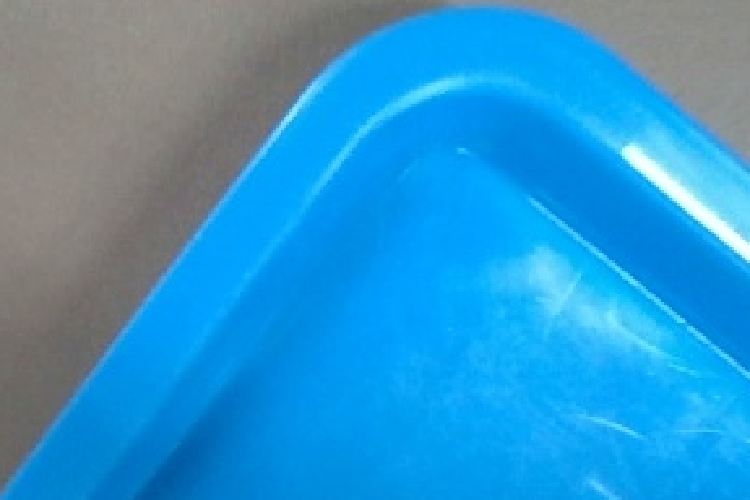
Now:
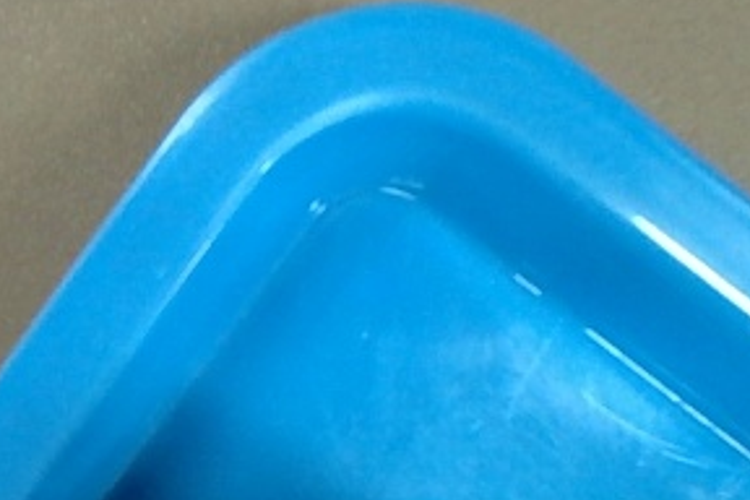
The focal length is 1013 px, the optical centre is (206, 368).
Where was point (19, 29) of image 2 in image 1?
[123, 3]
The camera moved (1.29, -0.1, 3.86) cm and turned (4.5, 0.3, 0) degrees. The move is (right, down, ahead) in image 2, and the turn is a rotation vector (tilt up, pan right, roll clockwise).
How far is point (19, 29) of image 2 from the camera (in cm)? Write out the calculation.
In image 1: (123, 3)
Lens distortion: small
Without the rotation = (123, 3) rotated by (-4.5, -0.3, 0) degrees = (120, 90)
Disparity in x = 120 - 19 = 101 px
Pixels from centre = 120 - 206 = -86 px
Depth = (focal length * move right - pixels from centre * move ahead) / disparity = (1013 * 1.29 - (-86) * 3.86) / 101 = (1306.77 - (-331.96)) / 101 = 1638.73 / 101 = 16.2 cm
